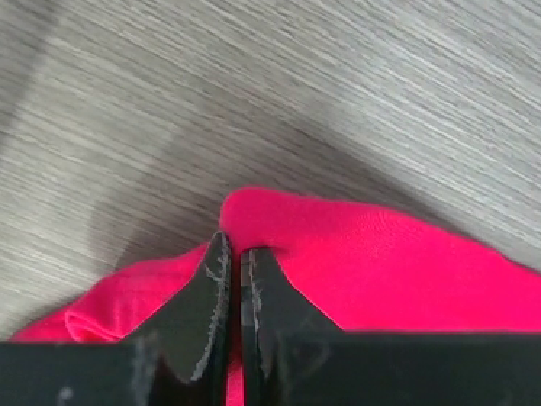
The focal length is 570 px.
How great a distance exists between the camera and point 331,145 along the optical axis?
0.752 ft

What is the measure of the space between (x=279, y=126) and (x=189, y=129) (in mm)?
35

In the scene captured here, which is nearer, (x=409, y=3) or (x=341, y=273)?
(x=409, y=3)

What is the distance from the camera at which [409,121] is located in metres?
0.23

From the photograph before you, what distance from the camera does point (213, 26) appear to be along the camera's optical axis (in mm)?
206

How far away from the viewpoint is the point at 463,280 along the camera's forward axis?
25.2cm

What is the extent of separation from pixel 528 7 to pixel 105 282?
7.82 inches

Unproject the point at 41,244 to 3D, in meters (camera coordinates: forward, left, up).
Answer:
(0.233, 0.095, -0.017)

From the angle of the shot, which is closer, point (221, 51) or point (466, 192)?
point (221, 51)

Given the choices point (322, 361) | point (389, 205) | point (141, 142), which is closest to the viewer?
point (322, 361)

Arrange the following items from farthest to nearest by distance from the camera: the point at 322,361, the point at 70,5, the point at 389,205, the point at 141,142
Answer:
the point at 389,205 > the point at 141,142 > the point at 70,5 > the point at 322,361

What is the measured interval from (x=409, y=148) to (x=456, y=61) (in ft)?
0.13

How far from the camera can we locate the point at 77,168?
8.73 inches

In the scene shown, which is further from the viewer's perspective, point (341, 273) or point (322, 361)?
point (341, 273)

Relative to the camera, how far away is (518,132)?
0.24 meters

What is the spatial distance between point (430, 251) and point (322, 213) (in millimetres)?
51

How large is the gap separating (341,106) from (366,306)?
87mm

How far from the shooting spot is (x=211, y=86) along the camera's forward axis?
215 mm

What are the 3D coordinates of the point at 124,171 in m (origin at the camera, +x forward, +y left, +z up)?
(0.224, 0.058, 0.012)

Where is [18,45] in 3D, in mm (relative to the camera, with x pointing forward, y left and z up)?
(201, 92, 57)

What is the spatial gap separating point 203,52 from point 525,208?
0.15m

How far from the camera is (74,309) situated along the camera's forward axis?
23.2 centimetres

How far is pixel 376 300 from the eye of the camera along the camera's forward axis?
24.8 cm
